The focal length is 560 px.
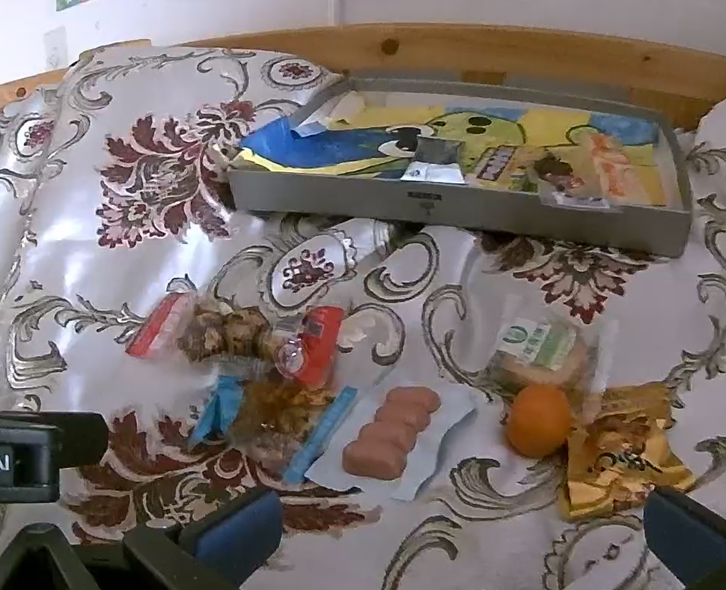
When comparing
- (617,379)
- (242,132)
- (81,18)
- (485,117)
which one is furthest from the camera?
(81,18)

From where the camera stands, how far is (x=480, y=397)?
0.31 metres

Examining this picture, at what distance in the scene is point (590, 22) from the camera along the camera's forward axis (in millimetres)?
568

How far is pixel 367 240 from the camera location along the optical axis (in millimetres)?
409

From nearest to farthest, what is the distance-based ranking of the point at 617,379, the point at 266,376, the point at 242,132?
the point at 617,379 < the point at 266,376 < the point at 242,132

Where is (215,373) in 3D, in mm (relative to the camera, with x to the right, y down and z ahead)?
(-93, 47, 339)

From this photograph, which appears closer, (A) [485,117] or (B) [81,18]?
(A) [485,117]

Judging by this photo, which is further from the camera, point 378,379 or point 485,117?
point 485,117

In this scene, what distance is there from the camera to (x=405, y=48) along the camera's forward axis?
595 mm

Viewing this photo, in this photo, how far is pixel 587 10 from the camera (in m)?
0.56

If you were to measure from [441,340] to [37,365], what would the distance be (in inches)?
9.75

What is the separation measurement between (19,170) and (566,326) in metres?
0.49

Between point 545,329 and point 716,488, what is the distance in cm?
13.8

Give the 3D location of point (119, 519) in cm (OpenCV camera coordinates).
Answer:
(-11.9, 10.0, 23.0)

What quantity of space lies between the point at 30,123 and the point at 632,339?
1.914 feet

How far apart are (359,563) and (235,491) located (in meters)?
0.09

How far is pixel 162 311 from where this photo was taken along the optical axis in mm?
376

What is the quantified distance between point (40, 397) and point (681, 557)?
0.31m

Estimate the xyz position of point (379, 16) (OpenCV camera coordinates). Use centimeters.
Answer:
(0.8, -35.4, 65.1)

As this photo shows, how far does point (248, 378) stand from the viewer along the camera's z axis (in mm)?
331

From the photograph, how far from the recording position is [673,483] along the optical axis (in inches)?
8.45

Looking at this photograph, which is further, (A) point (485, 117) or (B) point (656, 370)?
(A) point (485, 117)

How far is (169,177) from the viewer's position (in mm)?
466
